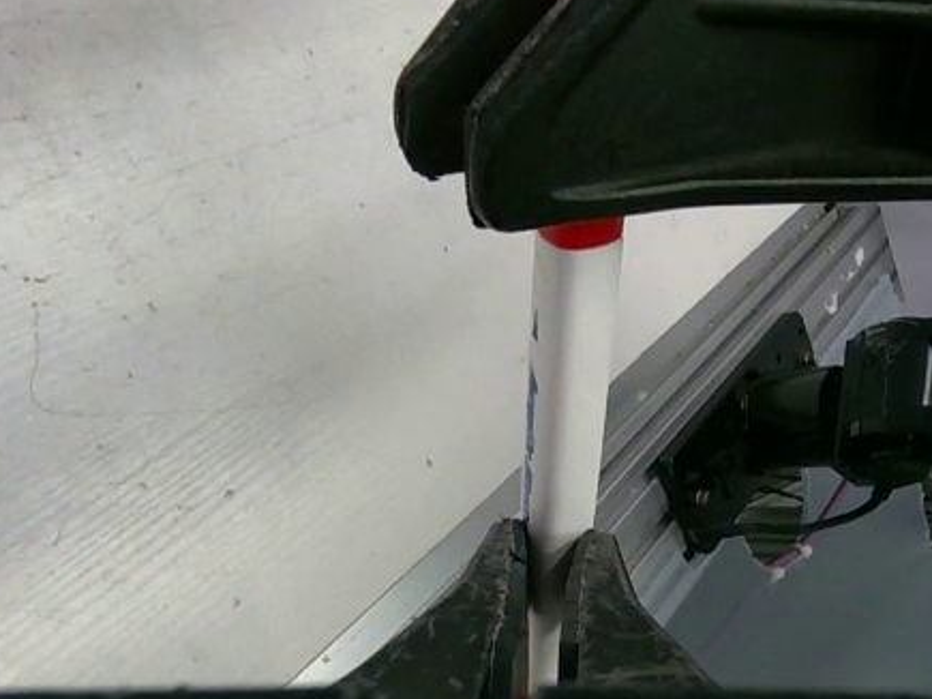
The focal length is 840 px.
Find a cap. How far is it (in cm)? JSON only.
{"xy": [579, 234], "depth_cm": 11.2}
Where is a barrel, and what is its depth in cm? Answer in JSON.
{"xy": [564, 395], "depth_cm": 12.4}
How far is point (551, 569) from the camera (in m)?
0.122
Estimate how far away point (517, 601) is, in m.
0.109
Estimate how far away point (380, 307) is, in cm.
33.9
